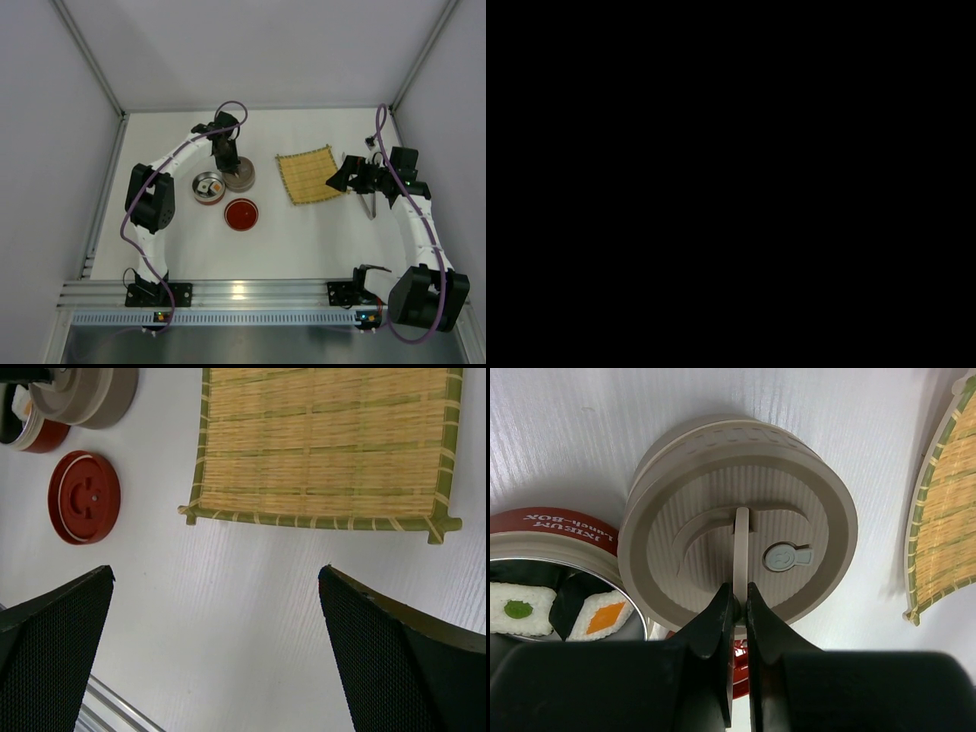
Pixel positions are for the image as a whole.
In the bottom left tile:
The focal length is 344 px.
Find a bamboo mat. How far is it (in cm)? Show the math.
Location: (327, 418)
Edge pixels: (200, 424), (458, 428)
Apparent size = √((458 − 200)² + (428 − 424)²) = 258 px
Physical size ≈ 21.1 cm
Depth = focal length × physical size / apparent size = 344 × 21.1 / 258 = 28.1 cm
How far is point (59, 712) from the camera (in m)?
0.101
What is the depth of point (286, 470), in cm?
29.4
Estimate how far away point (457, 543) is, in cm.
23.5
